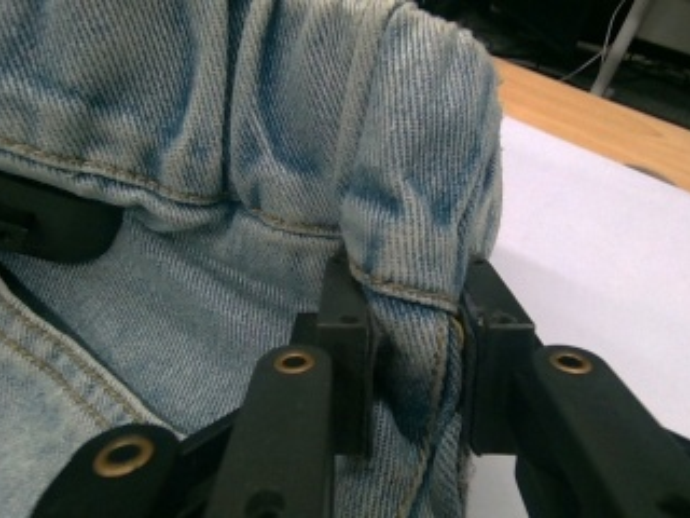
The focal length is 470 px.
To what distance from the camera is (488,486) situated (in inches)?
5.37

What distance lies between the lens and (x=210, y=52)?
0.086m

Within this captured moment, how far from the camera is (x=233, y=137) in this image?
0.298ft

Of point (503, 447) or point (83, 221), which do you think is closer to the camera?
point (503, 447)

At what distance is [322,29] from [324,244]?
4.0 cm

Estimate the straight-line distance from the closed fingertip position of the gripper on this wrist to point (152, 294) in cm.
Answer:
6.2

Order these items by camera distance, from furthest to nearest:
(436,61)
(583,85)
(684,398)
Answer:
(583,85) > (684,398) > (436,61)

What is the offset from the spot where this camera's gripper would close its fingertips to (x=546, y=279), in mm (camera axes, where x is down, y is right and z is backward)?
(2, 69, -75)

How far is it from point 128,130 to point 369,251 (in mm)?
53

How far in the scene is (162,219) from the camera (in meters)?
0.099

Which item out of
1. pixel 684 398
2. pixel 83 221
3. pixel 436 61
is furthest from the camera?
pixel 684 398

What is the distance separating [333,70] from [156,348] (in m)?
0.080

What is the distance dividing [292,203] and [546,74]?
174.4 cm

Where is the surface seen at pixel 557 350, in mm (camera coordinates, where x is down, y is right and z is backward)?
(14, 32, -70)

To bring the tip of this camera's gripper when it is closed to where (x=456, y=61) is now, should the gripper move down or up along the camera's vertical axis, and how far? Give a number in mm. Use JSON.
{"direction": "up", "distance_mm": 40}

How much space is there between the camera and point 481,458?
0.140 meters

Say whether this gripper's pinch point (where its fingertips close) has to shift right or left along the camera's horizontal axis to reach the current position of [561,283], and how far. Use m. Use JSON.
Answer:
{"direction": "right", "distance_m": 0.074}

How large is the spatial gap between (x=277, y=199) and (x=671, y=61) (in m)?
1.652

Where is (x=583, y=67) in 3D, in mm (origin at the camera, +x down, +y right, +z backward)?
(-619, 772, -1479)

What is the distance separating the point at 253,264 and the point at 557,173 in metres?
0.183

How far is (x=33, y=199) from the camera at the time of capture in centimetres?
9.9

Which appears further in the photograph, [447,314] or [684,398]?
[684,398]

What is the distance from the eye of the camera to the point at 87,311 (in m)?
0.122

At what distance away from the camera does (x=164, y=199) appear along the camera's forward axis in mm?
98

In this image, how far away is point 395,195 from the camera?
0.080m

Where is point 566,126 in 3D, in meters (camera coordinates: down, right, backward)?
(-0.083, 0.138, -0.287)
